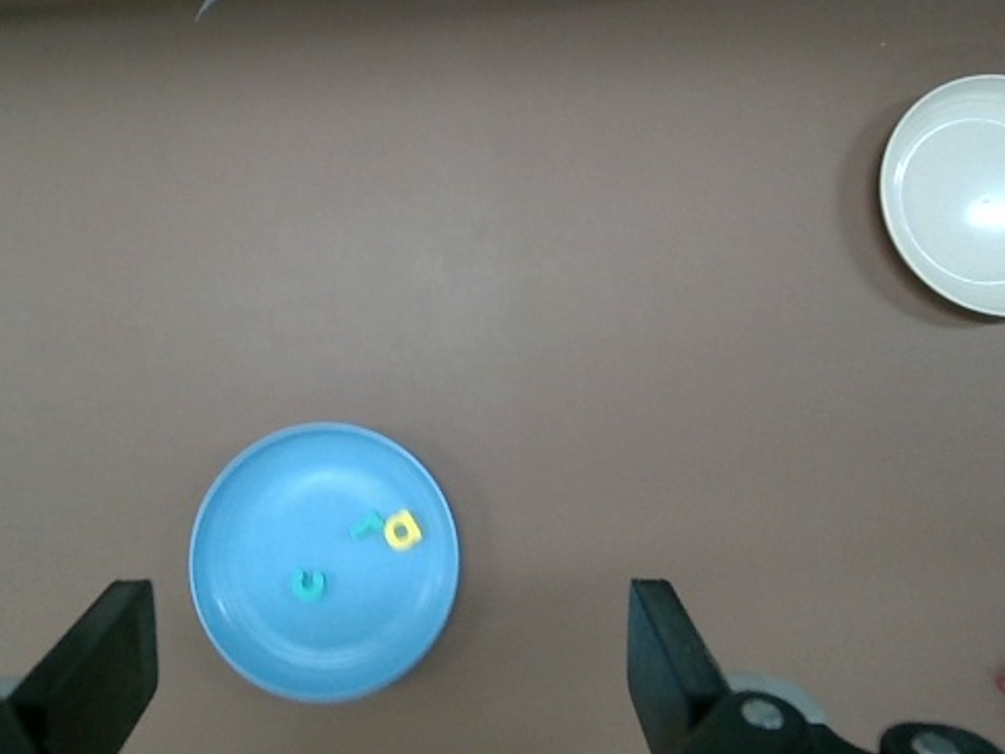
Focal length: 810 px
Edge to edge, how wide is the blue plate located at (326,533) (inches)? Around 7.7 inches, I'd say.
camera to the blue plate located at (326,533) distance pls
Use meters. 0.607 meters from the camera.
